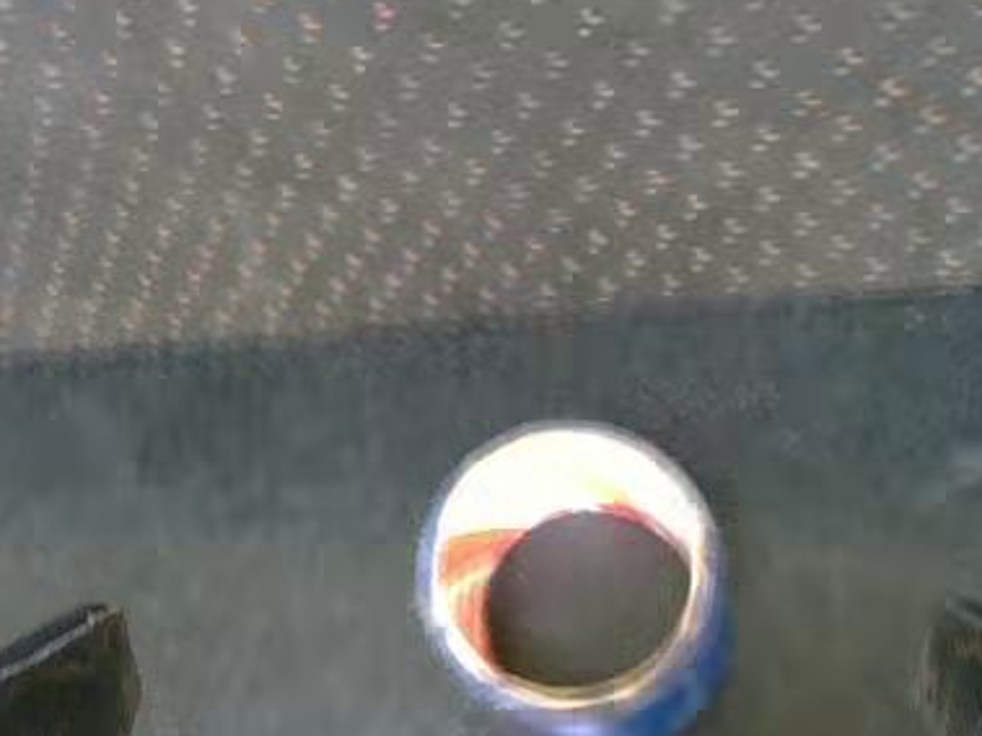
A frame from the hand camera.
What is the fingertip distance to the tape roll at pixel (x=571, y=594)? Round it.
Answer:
22 centimetres
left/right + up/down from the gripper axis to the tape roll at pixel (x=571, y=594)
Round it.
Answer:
1 centimetre to the right, 15 centimetres down
